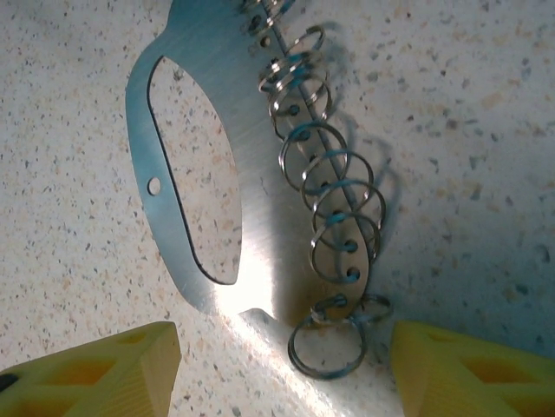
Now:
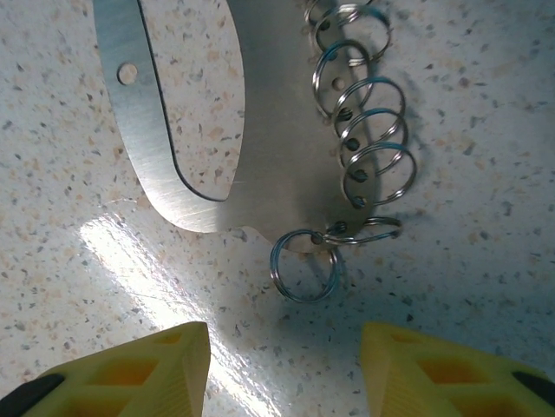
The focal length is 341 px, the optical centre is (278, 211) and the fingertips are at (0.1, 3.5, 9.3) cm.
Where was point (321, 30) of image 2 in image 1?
[291, 116]
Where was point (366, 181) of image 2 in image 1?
[357, 250]
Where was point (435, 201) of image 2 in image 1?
[451, 257]
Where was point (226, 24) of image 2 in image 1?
[222, 130]
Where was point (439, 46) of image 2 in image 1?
[415, 95]
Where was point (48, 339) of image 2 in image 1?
out of view
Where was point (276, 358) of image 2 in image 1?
out of view
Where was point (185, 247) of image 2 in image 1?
[217, 333]
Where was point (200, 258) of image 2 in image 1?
[232, 343]
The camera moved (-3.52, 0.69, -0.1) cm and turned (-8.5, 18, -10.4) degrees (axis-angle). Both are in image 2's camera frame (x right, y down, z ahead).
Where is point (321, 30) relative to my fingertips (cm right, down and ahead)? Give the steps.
Same point in image 1: (291, 116)
Lens distortion: small
Corrected for the turn = (291, 116) rotated by (8.5, -18, 10.4) degrees = (203, 49)
Shift in x = 203 - 321 = -118 px
Pixels from centre = 203 - 278 = -75 px
Depth = (focal length × move right - pixels from centre × move ahead) / shift = (341 × (-3.52) - (-75) × (-0.1)) / (-118) = (-1200.32 - 7.5) / (-118) = -1207.82 / (-118) = 10.2 cm
Right of the camera = (x - centre x) × depth / focal length = (321 - 278) × 10.2 / 341 = 1.3 cm
Down from the camera = (y - centre y) × depth / focal length = (30 - 211) × 10.2 / 341 = -5.4 cm
Offset = (right, down, depth) - fingertips = (1.3, -5.4, 10.2) - (0.1, 3.5, 9.3) = (1.2, -8.9, 0.9) cm
Between the fingers? no
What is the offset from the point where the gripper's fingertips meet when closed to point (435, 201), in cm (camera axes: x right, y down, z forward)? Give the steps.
Same point in image 1: (451, 257)
Lens distortion: small
Corrected for the turn = (451, 257) rotated by (8.5, -18, 10.4) degrees = (325, 222)
Shift in x = 325 - 435 = -110 px
Pixels from centre = 325 - 278 = 47 px
Depth = (focal length × move right - pixels from centre × move ahead) / shift = (341 × (-3.52) - 47 × (-0.1)) / (-110) = (-1200.32 - (-4.7)) / (-110) = -1195.62 / (-110) = 10.9 cm
Right of the camera = (x - centre x) × depth / focal length = (435 - 278) × 10.9 / 341 = 5.0 cm
Down from the camera = (y - centre y) × depth / focal length = (201 - 211) × 10.9 / 341 = -0.3 cm
Offset = (right, down, depth) - fingertips = (5.0, -0.3, 10.9) - (0.1, 3.5, 9.3) = (4.9, -3.8, 1.6) cm
Between the fingers? no
